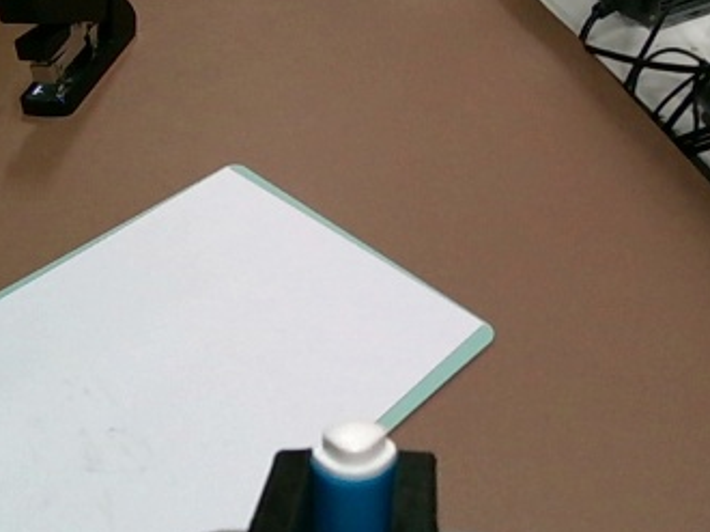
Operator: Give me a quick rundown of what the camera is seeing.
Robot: A brown work surface with a white board edged in pale green lying on it, and a black stapler-like object at the upper left. Black cables are bunched in the upper right corner. At the bottom, black gripper fingers hold a blue cylindrical item with a white end.
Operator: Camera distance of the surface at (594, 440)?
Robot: The surface at (594, 440) sits about 381 millimetres away.
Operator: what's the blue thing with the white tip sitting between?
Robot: the black gripper fingers
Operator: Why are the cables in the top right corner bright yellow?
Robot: They're not, they're black.
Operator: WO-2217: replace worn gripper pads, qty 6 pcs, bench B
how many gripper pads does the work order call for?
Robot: 6 pcs
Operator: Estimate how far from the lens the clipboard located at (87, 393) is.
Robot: Somewhere near 418 millimetres.
